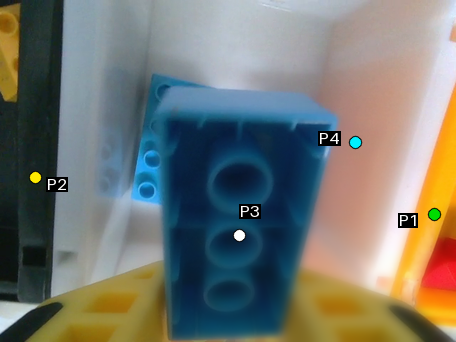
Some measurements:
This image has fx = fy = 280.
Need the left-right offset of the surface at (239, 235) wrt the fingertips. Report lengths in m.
0.003 metres to the right
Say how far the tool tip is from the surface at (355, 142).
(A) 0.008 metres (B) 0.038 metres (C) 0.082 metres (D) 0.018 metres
(C) 0.082 metres
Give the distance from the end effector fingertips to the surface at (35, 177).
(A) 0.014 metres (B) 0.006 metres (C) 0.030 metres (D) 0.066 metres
(D) 0.066 metres
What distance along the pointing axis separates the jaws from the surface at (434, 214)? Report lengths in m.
0.014 metres
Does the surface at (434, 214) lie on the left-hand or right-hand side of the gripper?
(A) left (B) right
(B) right
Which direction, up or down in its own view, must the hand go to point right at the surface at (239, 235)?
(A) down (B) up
(B) up
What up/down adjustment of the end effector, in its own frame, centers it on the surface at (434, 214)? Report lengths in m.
0.016 metres up
